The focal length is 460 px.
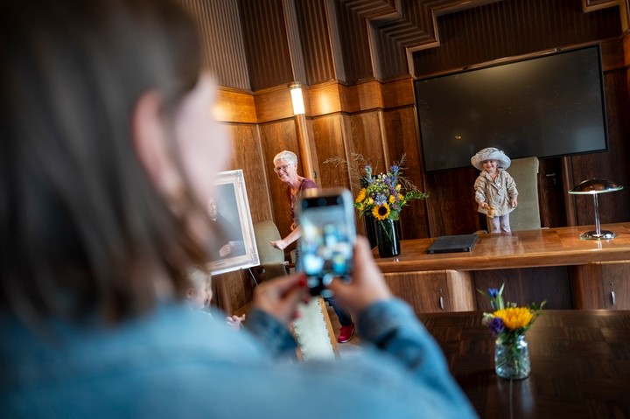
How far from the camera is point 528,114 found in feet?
14.9

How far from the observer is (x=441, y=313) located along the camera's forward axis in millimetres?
2041

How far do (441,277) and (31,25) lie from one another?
9.27ft

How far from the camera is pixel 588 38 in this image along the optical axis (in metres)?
4.63

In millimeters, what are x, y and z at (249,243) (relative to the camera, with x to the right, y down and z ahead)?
(-459, 240, 3238)

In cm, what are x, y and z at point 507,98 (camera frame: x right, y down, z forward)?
(192, -111, 459)

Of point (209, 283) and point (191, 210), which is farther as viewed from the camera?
point (209, 283)

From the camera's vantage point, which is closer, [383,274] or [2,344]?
[2,344]

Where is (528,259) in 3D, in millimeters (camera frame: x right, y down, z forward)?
(1263, 296, 2725)

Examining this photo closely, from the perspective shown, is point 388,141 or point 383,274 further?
point 388,141

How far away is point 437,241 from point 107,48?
10.5 ft

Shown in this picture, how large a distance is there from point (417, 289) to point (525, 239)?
857mm

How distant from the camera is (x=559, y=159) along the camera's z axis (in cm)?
478

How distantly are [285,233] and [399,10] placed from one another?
8.69ft

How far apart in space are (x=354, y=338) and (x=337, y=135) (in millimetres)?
2241

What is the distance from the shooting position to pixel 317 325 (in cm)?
196

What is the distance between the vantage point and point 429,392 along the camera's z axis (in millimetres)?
366

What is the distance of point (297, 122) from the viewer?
15.3 feet

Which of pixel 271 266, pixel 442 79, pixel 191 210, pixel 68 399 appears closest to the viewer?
pixel 68 399

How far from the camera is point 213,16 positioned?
4.43m

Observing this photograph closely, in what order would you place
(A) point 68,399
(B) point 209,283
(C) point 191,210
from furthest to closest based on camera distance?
1. (B) point 209,283
2. (C) point 191,210
3. (A) point 68,399

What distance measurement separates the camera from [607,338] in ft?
5.16

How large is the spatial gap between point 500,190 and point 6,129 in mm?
4198
